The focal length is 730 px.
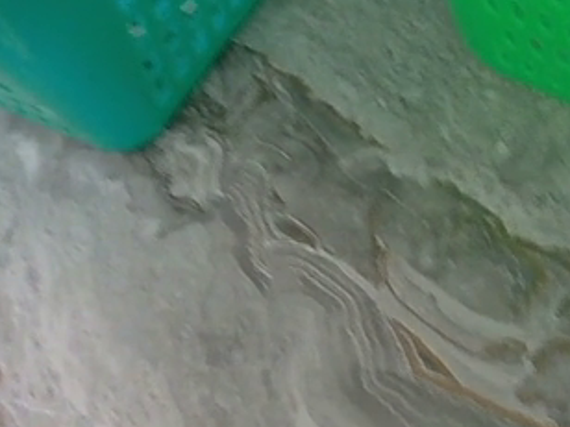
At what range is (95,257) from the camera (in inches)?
8.61

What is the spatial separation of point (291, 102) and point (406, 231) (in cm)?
6.1

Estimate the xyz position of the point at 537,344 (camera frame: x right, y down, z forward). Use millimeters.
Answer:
(59, 31, 171)

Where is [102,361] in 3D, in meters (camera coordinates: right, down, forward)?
(-0.051, 0.041, 0.198)

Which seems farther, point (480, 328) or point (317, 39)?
point (317, 39)

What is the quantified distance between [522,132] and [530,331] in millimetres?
59

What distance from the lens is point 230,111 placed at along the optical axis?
0.773 ft

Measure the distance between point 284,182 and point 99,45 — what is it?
6.6 centimetres

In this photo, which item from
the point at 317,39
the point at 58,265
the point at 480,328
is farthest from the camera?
the point at 317,39

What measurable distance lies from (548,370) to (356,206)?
0.067m

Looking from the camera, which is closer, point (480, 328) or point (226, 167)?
point (480, 328)

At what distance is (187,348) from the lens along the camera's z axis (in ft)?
0.635

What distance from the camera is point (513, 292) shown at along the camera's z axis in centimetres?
17.9

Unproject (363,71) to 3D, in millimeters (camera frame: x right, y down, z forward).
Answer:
(24, -44, 230)

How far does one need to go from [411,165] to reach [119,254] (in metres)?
0.090

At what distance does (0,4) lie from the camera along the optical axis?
0.151 metres

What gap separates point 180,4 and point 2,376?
0.391 feet

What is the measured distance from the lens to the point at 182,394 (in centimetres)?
18.7

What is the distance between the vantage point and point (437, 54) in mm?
226

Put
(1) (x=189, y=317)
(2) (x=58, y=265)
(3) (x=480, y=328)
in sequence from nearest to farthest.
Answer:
1. (3) (x=480, y=328)
2. (1) (x=189, y=317)
3. (2) (x=58, y=265)

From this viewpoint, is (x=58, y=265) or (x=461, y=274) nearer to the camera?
(x=461, y=274)

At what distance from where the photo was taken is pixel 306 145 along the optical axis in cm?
22.0

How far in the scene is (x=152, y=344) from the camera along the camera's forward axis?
19.7cm
